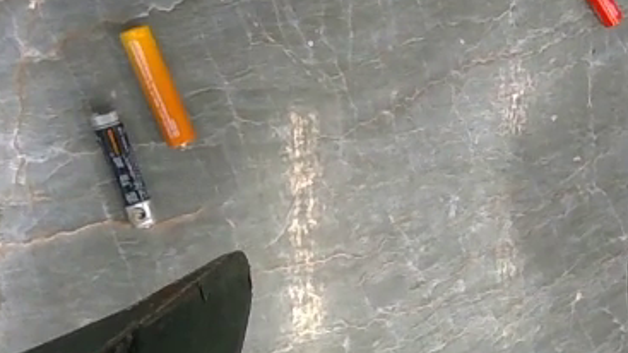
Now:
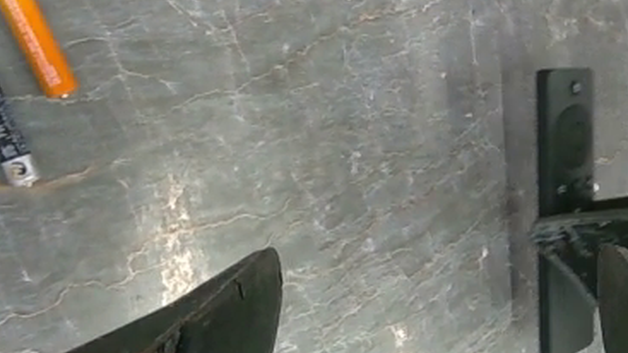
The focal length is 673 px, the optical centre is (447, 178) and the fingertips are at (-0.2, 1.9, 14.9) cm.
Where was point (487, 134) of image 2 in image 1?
[594, 177]
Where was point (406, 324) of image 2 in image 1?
out of view
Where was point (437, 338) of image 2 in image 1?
out of view
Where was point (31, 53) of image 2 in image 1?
[155, 108]
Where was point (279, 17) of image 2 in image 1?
[390, 63]
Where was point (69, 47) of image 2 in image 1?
[190, 96]
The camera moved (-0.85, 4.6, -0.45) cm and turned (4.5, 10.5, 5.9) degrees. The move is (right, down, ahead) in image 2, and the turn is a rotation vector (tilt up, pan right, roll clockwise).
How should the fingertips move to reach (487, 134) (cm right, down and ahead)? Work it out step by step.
Match in image 1: (594, 177)
Lens distortion: small
Corrected for the turn = (594, 177) rotated by (-4.5, -10.5, -5.9) degrees = (471, 221)
Parallax in y = 221 - 134 = 87 px
Pixels from centre = 221 - 178 = 43 px
Depth = (focal length · move down - pixels from centre · move ahead) / parallax = (673 · 4.6 - 43 · (-0.45)) / 87 = (3095.8 - (-19.35)) / 87 = 3115.15 / 87 = 35.8 cm
Right of the camera = (x - centre x) · depth / focal length = (487 - 447) · 35.8 / 673 = 2.1 cm
Down from the camera = (y - centre y) · depth / focal length = (134 - 178) · 35.8 / 673 = -2.3 cm
Offset = (right, down, depth) - fingertips = (2.1, -2.3, 35.8) - (-0.2, 1.9, 14.9) = (2.3, -4.2, 20.9) cm
Between the fingers? no
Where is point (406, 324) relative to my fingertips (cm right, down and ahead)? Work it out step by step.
Match in image 1: out of view, so can't triangulate
Depth ≈ 32.8 cm
Right of the camera = (x - centre x) · depth / focal length = (406 - 447) · 32.8 / 673 = -2.0 cm
Down from the camera = (y - centre y) · depth / focal length = (324 - 178) · 32.8 / 673 = 7.1 cm
Offset = (right, down, depth) - fingertips = (-2.0, 7.1, 32.8) - (-0.2, 1.9, 14.9) = (-1.8, 5.2, 17.9) cm
Between the fingers? no
